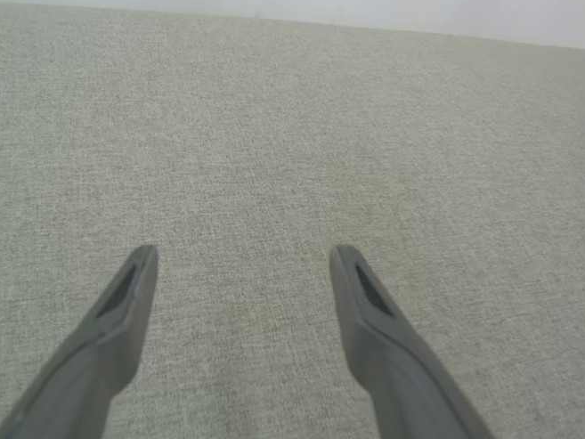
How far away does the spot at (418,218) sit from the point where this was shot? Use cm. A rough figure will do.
Roughly 22 cm.
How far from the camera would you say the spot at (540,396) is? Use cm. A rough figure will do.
Roughly 19 cm.
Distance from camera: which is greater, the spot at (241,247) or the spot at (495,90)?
The spot at (495,90).
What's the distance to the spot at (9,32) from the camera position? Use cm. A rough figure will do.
Roughly 25 cm.
